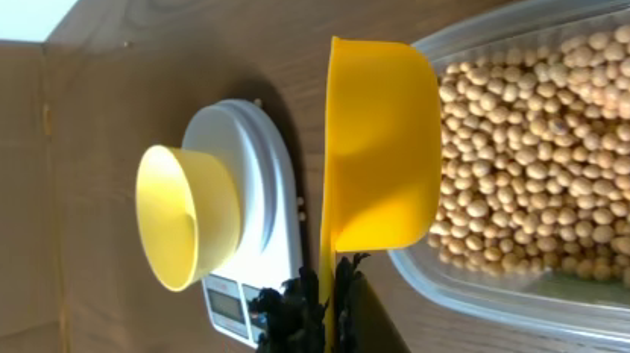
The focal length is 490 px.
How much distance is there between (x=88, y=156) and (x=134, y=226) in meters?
0.223

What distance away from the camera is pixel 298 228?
1.287 feet

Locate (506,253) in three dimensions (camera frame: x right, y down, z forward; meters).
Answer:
(0.082, 0.033, 0.214)

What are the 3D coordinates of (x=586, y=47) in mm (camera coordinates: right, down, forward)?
(100, -48, 177)

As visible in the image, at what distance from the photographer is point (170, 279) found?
42.5cm

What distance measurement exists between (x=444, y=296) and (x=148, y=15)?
1.749 ft

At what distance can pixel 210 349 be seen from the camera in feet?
1.825

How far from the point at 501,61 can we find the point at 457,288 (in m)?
0.098

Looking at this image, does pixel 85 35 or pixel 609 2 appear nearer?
pixel 609 2

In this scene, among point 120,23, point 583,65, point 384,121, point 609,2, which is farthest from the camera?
point 120,23

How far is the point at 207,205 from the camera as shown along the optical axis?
37.1 cm

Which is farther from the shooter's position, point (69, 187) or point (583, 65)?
point (69, 187)

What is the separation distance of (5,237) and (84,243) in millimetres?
224

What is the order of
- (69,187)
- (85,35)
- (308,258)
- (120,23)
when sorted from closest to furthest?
(308,258), (120,23), (85,35), (69,187)

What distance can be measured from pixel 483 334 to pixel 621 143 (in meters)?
0.147

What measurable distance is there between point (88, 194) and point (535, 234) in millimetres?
820

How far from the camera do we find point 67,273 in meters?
1.023

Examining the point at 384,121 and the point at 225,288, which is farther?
the point at 225,288

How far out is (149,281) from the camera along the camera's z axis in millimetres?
675

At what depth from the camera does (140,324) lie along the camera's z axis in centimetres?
72.1

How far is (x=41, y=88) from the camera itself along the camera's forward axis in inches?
41.27

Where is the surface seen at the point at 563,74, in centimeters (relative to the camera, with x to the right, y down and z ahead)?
(9.6, -3.9, 18.7)

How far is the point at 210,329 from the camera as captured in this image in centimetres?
55.2
